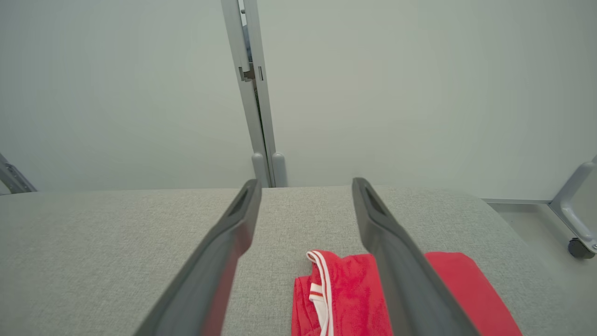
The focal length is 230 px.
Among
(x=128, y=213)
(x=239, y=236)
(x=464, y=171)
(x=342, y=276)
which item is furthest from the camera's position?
(x=464, y=171)

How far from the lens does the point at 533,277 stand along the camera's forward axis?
282 mm

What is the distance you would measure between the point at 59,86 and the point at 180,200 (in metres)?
0.592

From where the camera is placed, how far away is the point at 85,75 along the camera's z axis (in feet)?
2.009

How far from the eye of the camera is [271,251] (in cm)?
31.5

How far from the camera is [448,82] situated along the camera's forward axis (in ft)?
2.003

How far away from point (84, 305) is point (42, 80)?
0.724m

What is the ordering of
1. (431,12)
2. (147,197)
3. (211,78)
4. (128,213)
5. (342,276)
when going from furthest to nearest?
(211,78) → (431,12) → (147,197) → (128,213) → (342,276)

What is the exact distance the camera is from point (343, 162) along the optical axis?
2.500ft

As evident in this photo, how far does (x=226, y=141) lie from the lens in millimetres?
731

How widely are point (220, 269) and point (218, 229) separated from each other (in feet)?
0.052

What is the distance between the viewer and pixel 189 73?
613 mm

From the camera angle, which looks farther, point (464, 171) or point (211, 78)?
point (464, 171)

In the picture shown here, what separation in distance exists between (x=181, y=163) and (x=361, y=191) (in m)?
0.801

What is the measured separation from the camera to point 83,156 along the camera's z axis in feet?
2.500

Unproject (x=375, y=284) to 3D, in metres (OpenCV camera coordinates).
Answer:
(0.083, 0.126, 0.245)

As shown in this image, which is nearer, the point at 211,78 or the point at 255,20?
the point at 255,20

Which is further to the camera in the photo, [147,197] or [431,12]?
[431,12]

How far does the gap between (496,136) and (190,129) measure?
3.109 feet

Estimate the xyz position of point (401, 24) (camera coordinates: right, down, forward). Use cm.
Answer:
(24.6, -33.6, 53.3)

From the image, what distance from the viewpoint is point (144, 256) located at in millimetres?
313

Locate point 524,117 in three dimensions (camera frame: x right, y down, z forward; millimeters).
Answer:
(680, -146, 661)

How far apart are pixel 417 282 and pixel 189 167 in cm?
83.1
